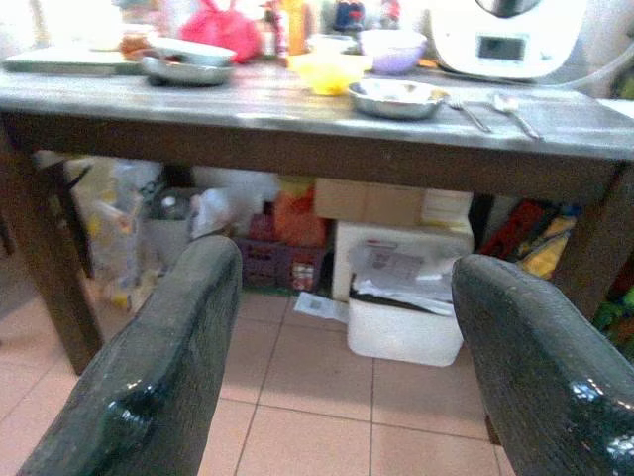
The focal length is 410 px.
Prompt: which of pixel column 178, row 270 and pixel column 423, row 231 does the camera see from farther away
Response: pixel column 423, row 231

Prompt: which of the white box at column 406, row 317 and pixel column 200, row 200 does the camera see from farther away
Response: pixel column 200, row 200

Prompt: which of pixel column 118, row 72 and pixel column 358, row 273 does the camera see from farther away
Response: pixel column 358, row 273

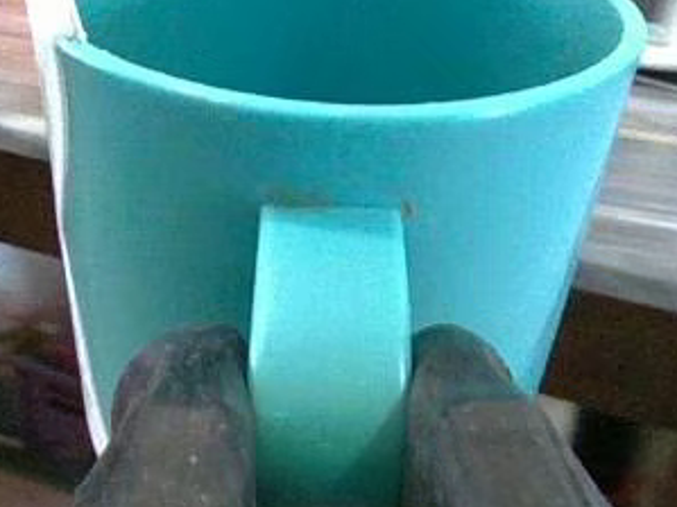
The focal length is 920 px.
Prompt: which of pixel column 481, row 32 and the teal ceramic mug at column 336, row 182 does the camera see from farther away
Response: pixel column 481, row 32

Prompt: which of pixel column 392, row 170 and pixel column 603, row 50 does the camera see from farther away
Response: pixel column 603, row 50

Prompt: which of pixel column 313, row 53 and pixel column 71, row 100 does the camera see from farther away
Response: pixel column 313, row 53

